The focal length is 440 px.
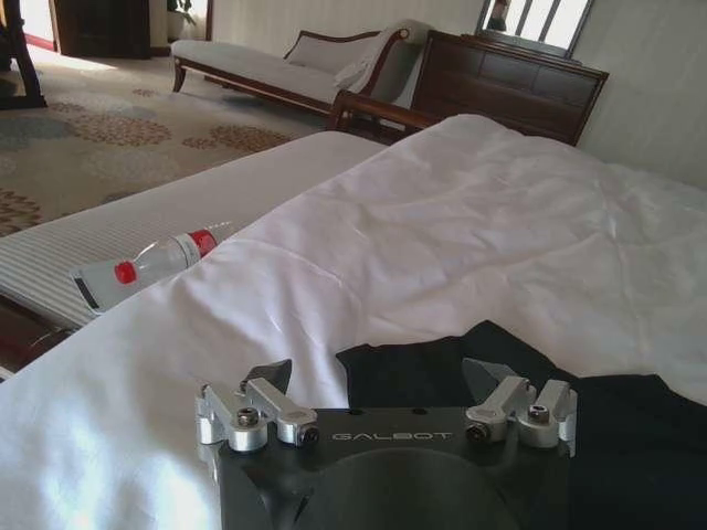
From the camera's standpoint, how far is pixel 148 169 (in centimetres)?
209.8

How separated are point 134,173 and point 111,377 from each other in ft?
6.671

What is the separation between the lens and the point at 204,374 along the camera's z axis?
0.302 meters

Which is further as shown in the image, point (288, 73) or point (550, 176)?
point (288, 73)

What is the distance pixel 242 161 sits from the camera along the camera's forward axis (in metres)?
1.243

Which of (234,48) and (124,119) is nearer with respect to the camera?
(124,119)

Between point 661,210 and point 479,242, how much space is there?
67.6cm

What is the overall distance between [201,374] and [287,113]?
3.585 meters

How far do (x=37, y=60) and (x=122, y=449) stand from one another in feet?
13.936

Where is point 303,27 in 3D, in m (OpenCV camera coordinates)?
(-0.428, -2.020, 3.582)

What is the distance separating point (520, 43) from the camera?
3064 millimetres

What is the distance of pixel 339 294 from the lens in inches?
16.42

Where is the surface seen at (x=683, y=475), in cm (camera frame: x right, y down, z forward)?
(25.3, 15.8, 33.3)

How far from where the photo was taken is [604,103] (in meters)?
3.038

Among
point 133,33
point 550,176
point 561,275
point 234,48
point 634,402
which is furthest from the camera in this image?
point 133,33

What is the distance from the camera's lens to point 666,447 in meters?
0.354

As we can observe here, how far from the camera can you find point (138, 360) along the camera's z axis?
11.23 inches

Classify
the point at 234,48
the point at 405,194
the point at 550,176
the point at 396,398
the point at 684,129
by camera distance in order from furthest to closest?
the point at 234,48, the point at 684,129, the point at 550,176, the point at 405,194, the point at 396,398

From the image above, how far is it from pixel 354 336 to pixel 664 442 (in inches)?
10.72

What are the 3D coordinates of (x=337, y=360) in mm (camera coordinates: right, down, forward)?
(-15, 76, 370)

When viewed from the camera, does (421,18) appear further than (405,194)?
Yes

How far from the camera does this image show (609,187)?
3.608ft

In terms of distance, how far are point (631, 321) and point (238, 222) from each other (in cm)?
71.9
